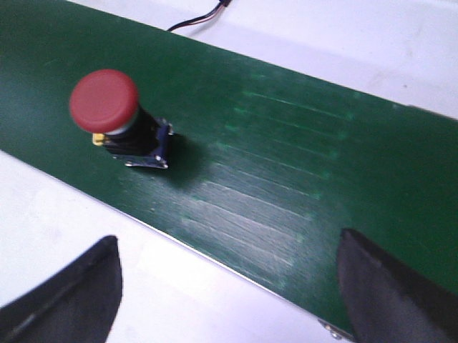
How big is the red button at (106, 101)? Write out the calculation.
Real size ≈ 3.7 cm
Edges: (69, 101), (137, 101)
Size in the image = 137 − 69 = 68 px
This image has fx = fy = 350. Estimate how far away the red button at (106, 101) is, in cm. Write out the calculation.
Distance = focal length × real size / size in the image = 350 × 3.7 / 68 = 19.0 cm
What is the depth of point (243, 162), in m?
0.24
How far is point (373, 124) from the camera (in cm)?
23.6
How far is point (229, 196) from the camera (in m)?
0.24
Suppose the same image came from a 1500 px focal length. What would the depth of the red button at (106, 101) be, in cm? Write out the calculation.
Distance = focal length × real size / size in the image = 1500 × 3.7 / 68 = 81.6 cm
